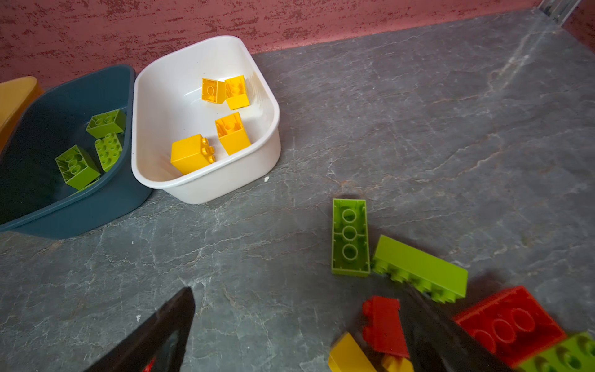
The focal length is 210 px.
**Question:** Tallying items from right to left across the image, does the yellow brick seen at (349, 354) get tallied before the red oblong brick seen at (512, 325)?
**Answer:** no

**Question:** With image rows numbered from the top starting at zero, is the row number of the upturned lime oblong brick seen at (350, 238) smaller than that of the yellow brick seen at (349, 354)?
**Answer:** yes

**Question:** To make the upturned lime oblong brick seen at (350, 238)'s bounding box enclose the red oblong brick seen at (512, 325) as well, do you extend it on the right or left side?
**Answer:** right

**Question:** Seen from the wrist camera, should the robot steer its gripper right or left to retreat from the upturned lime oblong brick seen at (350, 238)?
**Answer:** left

